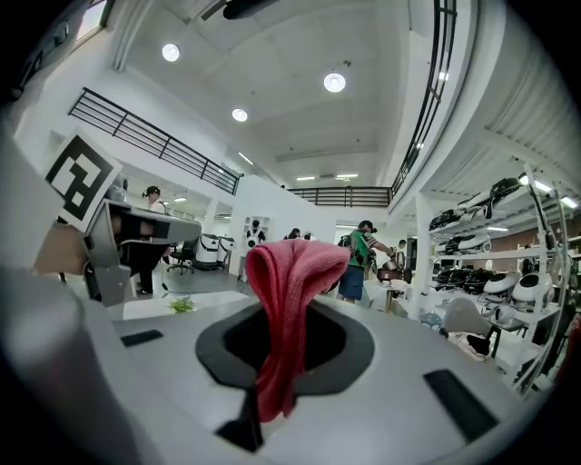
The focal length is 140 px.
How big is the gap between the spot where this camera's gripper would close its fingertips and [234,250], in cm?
432.5

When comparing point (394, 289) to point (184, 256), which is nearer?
point (394, 289)

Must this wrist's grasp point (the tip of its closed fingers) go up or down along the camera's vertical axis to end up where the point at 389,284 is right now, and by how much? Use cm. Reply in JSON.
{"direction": "down", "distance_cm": 73.3}

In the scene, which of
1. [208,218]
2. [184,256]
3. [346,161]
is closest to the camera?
[184,256]

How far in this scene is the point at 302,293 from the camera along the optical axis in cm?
8.8

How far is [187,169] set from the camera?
342.1 cm

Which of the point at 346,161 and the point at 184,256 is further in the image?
the point at 346,161

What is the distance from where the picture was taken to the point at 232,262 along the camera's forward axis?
12.910ft

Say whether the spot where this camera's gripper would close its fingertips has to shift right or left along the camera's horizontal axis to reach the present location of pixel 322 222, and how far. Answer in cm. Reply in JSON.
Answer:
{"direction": "right", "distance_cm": 96.5}

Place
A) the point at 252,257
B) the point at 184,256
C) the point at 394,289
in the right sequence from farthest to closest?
1. the point at 184,256
2. the point at 394,289
3. the point at 252,257

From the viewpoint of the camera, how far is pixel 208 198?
4.251m

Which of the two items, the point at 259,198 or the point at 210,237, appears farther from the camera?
the point at 259,198

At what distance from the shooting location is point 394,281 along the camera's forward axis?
1.544 m

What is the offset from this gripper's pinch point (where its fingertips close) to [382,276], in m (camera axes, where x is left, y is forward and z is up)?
(-1.316, 1.535, -0.661)

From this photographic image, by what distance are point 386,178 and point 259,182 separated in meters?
5.470

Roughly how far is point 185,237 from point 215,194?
4.988 m

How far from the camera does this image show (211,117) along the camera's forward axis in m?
3.715

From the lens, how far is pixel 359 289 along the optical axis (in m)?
1.705

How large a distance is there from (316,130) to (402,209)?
13.560 feet

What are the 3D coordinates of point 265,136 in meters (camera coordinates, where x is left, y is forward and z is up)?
(1.010, 5.153, 3.771)

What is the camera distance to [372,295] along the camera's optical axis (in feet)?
4.946

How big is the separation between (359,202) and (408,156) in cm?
234.0

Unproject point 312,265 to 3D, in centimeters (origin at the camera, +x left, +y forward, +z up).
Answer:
(-1.6, 9.1, -2.7)

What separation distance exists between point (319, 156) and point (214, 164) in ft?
14.657

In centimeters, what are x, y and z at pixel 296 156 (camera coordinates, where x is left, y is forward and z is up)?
(-34.0, 626.4, 337.9)

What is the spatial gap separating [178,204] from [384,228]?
26.156 ft

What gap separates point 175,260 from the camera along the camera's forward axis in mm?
3151
